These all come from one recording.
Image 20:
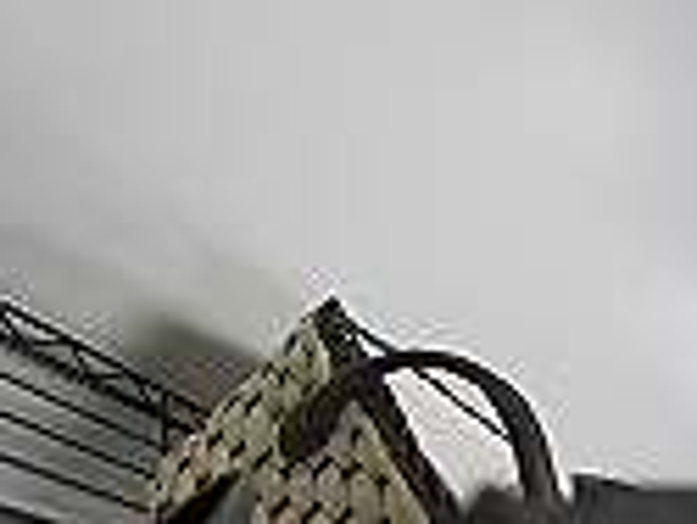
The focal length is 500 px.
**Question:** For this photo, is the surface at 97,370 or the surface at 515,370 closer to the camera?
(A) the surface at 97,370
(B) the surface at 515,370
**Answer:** (A) the surface at 97,370

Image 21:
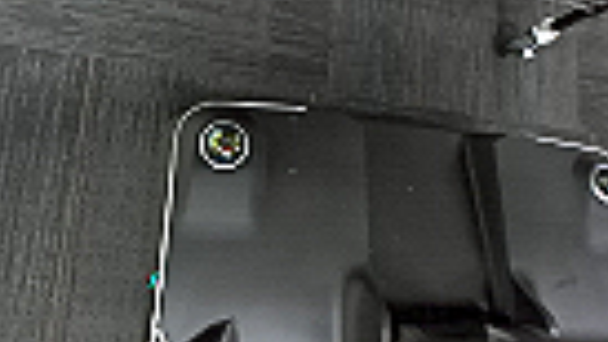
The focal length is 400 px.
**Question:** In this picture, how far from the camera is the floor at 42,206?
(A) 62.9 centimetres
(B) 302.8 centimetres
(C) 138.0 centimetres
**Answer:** (A) 62.9 centimetres

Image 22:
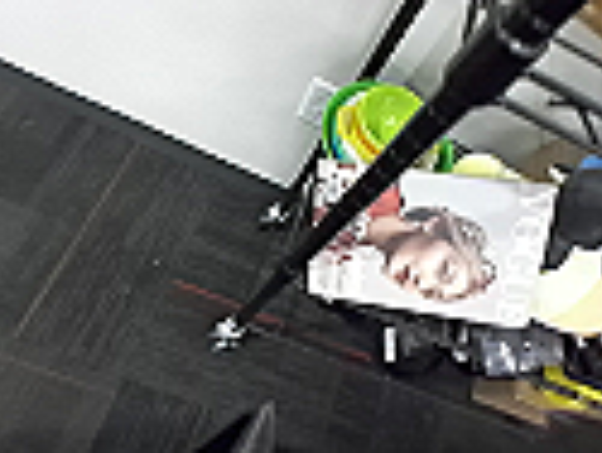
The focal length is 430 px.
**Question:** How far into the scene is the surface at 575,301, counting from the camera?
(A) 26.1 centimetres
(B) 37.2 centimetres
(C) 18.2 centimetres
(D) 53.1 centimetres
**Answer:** (D) 53.1 centimetres

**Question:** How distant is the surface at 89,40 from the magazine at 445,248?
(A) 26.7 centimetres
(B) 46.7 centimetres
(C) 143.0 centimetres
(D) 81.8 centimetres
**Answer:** (D) 81.8 centimetres

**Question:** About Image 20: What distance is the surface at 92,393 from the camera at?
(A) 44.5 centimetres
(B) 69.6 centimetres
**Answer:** (A) 44.5 centimetres

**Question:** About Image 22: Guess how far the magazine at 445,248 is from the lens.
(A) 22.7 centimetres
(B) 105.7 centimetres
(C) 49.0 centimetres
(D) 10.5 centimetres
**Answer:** (C) 49.0 centimetres

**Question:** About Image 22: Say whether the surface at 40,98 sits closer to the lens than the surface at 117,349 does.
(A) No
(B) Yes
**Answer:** (A) No

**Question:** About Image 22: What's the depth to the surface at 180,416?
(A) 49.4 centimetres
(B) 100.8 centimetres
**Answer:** (B) 100.8 centimetres

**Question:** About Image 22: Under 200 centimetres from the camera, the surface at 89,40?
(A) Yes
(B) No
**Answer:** (A) Yes

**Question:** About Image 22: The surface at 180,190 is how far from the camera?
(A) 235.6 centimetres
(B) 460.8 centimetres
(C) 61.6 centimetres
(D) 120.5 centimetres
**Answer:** (D) 120.5 centimetres

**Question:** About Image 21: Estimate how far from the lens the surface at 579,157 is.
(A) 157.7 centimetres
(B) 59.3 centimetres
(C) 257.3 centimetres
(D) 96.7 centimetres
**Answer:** (B) 59.3 centimetres

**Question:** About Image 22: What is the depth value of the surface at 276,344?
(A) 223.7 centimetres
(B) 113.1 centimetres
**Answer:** (B) 113.1 centimetres

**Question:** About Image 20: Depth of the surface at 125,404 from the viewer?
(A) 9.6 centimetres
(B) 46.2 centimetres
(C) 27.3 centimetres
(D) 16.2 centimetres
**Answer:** (B) 46.2 centimetres

